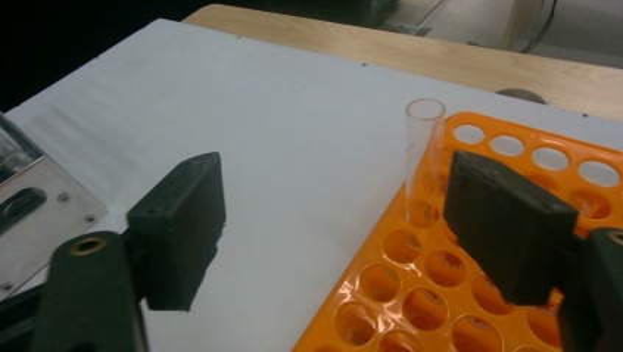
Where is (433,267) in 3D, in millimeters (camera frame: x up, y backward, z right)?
(-44, -156, 60)

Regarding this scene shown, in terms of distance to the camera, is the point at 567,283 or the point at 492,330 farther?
the point at 492,330

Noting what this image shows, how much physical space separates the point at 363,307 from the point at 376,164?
13.6cm

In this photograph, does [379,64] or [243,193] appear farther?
[379,64]

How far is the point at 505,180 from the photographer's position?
0.261 ft

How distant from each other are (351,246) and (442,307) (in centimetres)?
8.5

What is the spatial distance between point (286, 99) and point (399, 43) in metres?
0.17

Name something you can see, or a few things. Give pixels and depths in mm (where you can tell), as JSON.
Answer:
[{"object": "clear glass tube", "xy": [424, 156]}, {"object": "orange rack", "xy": [472, 292], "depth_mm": 144}]

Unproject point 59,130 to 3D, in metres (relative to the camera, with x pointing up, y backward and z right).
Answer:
(0.055, -0.379, -0.300)

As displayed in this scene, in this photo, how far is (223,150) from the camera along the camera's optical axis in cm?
30.6

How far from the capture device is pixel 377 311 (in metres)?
0.15

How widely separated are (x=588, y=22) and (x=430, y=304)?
1.81 m

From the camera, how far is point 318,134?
29.5 cm

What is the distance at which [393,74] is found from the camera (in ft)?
1.09

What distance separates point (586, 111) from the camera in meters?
0.28

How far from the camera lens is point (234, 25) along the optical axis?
1.672 feet

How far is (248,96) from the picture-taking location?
354 millimetres

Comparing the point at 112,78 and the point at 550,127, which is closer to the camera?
the point at 550,127
